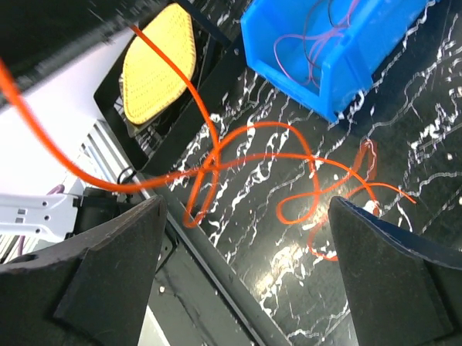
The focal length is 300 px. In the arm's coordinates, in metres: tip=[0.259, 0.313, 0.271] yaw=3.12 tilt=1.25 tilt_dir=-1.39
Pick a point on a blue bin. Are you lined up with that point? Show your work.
Blue bin: pixel (390, 6)
Where the gripper would land if it went straight down: (363, 238)
Offset right in the picture ~ 0.075 m
Offset up in the picture ~ 0.227 m
Picture right, in the arm's axes = (cos(yaw), sin(yaw)) = (cos(3.12), sin(3.12)) = (-1.000, 0.022)
Picture up, in the arm's axes = (-sin(yaw), cos(yaw)) = (-0.022, -1.000)
Move = offset right * picture right + offset up * picture up = 0.075 * (-1.000, 0.022) + 0.227 * (-0.022, -1.000) = (-0.080, -0.225) m
Goal = tip + move = (0.259, 0.313) + (-0.080, -0.225) = (0.179, 0.088) m
Length of the move = sqrt((-0.080)**2 + (-0.225)**2) = 0.239 m
Lined up (within 0.02 m)? 0.239 >= 0.02, so no
